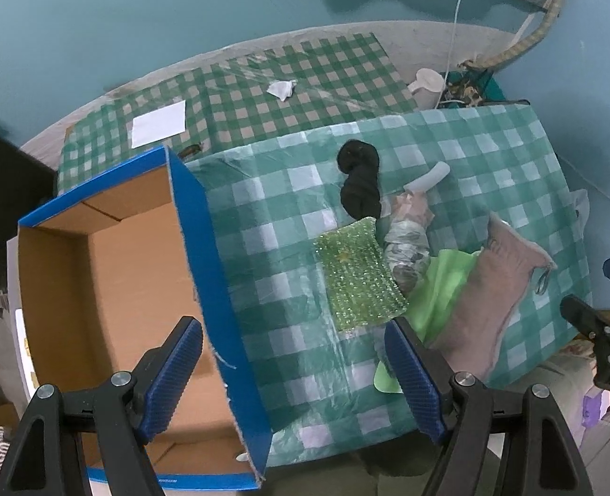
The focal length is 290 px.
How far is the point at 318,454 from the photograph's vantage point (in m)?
0.277

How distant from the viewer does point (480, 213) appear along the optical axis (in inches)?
12.91

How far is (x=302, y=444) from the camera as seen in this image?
28.0 cm

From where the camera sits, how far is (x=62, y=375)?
0.730ft

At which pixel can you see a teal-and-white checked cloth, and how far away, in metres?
(505, 160), 0.341 metres

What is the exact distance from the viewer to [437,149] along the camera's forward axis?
343 millimetres

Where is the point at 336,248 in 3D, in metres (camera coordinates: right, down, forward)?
(0.032, 0.000, 0.296)

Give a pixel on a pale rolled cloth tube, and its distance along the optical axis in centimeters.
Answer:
[430, 177], 32.1 centimeters

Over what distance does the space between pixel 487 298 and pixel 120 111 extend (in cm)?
104.2

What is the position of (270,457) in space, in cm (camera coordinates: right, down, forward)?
(-3.8, 24.9, 27.6)

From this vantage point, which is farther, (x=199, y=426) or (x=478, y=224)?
(x=478, y=224)

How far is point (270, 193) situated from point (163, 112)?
65.3cm

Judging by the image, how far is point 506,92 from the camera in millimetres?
980

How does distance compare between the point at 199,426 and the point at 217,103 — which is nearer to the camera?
the point at 199,426

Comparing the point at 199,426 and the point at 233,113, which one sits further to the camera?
the point at 233,113

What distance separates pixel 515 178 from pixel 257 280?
390 mm

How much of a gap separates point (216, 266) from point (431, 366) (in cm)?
24.7

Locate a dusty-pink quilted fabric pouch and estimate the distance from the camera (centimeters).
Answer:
(496, 288), 21.5 centimeters

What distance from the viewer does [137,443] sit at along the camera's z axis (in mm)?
51

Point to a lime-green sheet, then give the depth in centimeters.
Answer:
[439, 292], 27.9 centimeters

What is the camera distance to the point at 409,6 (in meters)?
0.651
